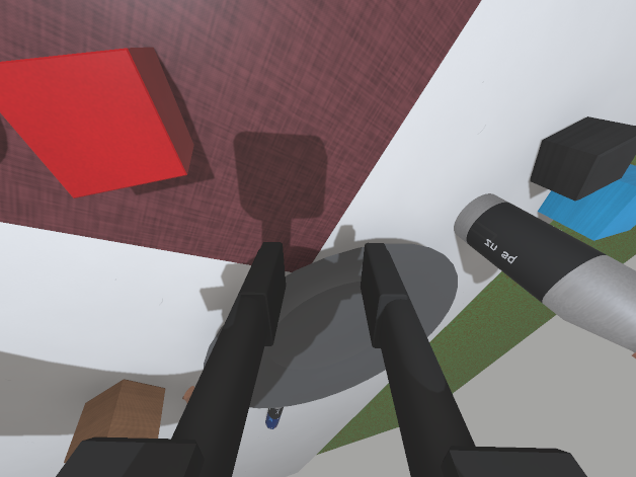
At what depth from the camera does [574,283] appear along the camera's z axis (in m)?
0.139

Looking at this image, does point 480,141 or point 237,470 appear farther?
point 237,470

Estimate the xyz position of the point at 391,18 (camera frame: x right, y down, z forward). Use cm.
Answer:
(3.3, -9.7, 10.6)

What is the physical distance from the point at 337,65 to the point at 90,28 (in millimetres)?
91

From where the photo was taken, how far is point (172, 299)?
163mm

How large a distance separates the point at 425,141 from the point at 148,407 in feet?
0.960

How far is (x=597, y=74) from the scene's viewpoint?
0.528 feet

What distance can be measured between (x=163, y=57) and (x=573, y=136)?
0.834ft

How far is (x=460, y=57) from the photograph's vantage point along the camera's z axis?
12.6 cm

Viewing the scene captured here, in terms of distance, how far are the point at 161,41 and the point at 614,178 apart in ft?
0.944

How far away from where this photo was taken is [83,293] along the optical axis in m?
0.140

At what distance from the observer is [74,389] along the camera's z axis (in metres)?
0.186

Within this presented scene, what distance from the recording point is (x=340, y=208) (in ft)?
0.527

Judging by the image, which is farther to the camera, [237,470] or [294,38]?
[237,470]

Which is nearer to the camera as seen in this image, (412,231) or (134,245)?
(134,245)

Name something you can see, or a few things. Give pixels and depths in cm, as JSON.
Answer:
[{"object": "cube", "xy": [585, 156], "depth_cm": 16.0}, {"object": "bottle", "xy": [558, 269], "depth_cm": 14.5}, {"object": "plate", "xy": [336, 324], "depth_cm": 24.2}, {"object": "block", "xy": [96, 117], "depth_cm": 6.9}, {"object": "battery", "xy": [273, 417], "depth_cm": 30.6}]

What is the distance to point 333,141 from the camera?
13.2 cm

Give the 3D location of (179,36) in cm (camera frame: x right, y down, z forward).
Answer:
(-5.1, -7.4, 9.0)
